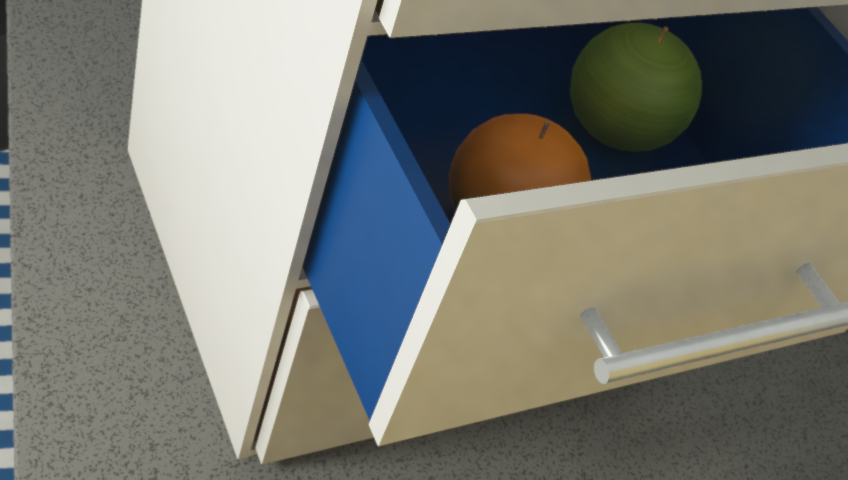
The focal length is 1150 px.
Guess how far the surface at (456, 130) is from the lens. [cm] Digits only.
69.4

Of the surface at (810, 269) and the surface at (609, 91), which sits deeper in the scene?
surface at (609, 91)

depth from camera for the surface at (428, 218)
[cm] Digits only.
46.0

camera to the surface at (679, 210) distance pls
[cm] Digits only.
47.7

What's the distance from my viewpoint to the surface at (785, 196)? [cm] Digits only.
50.6

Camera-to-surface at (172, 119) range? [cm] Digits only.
73.5

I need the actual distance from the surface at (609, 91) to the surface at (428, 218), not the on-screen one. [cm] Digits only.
25.1

